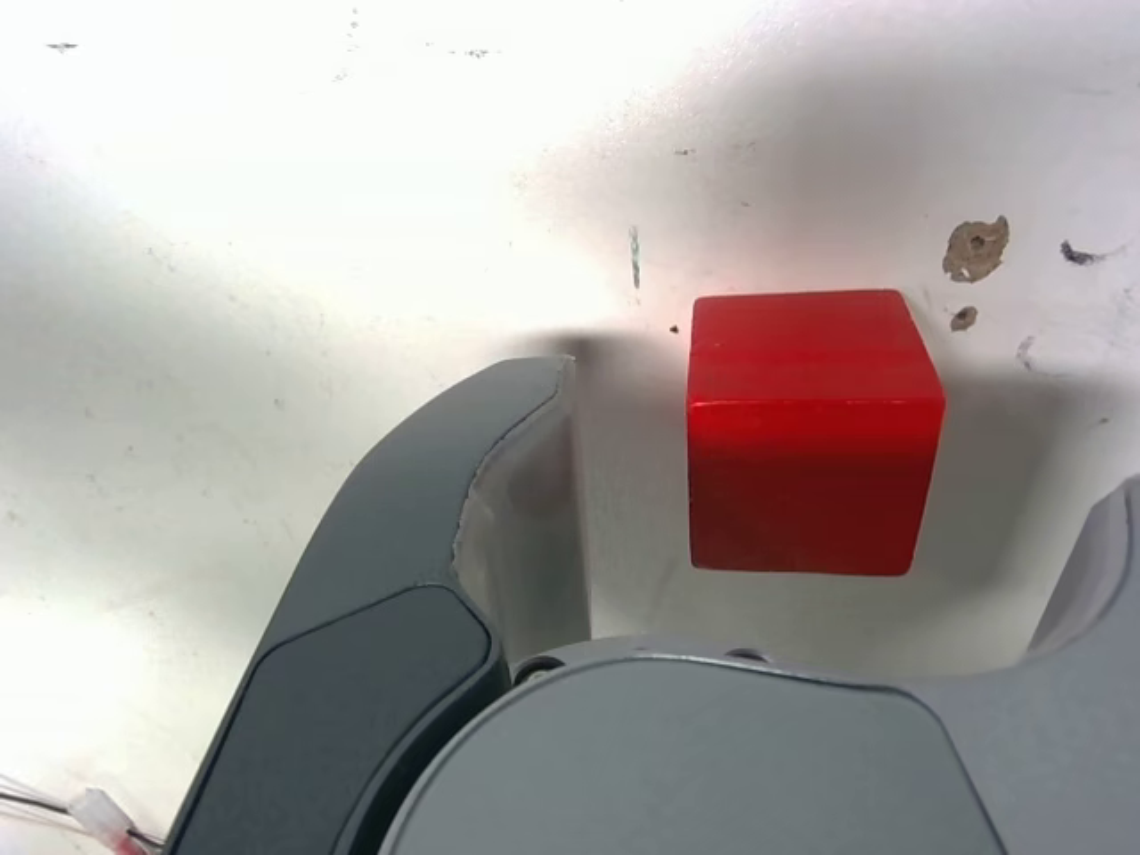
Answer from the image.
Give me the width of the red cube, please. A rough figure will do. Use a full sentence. A gripper closing on the red cube needs an opening of about 0.04 meters.
